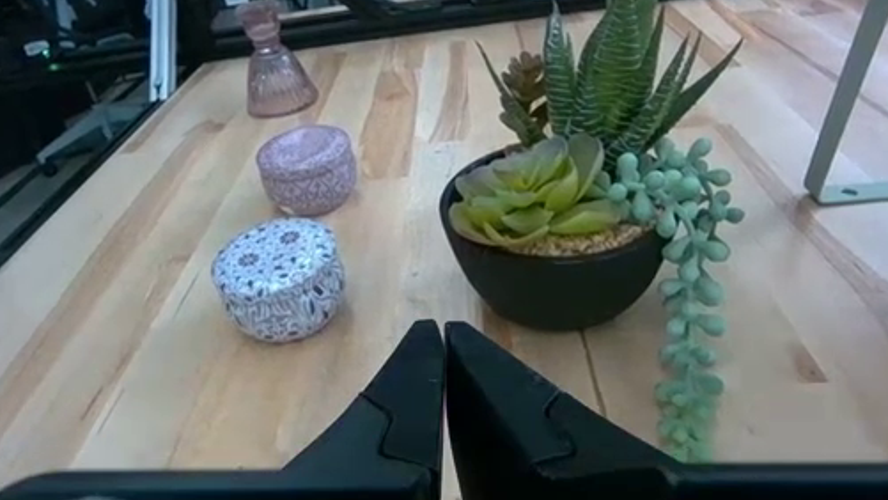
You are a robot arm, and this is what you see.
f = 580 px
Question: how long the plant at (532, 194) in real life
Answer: Estimated 62 millimetres.

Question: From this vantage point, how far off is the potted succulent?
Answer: It's 223 millimetres away.

